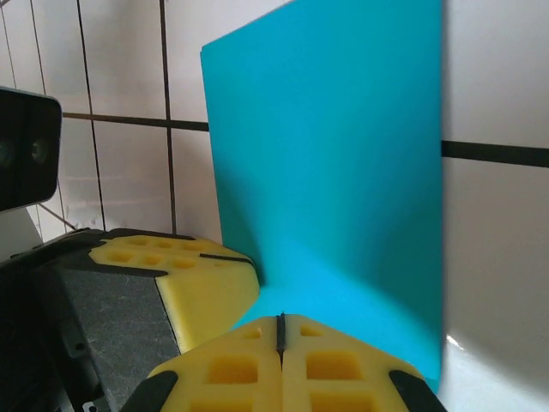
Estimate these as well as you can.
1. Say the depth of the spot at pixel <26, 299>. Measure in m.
0.117
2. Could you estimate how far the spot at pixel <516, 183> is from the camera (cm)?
7.6
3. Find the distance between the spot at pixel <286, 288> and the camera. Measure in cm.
13.3
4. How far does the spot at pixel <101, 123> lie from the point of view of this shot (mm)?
223
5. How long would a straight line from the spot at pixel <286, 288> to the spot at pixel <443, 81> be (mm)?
88
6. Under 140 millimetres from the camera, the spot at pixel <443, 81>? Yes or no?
yes
